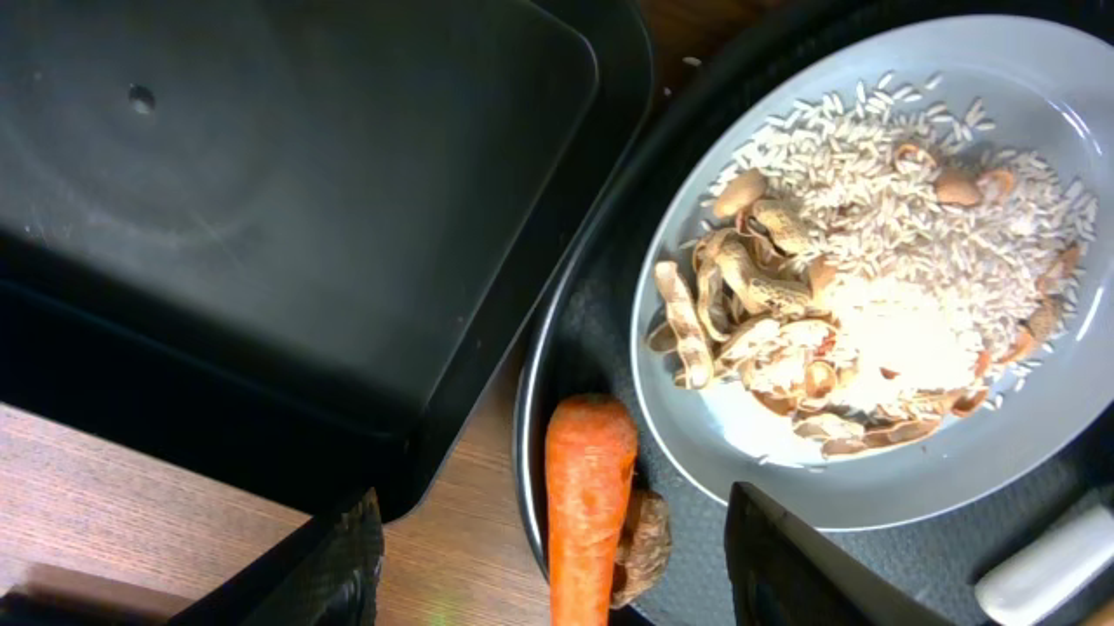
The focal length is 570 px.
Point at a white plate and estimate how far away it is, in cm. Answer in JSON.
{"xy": [1022, 61], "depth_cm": 16.8}
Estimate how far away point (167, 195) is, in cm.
18.9
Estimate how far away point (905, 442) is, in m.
0.23
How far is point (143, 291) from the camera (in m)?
0.20
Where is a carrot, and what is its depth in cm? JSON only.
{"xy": [594, 433], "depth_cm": 19.5}
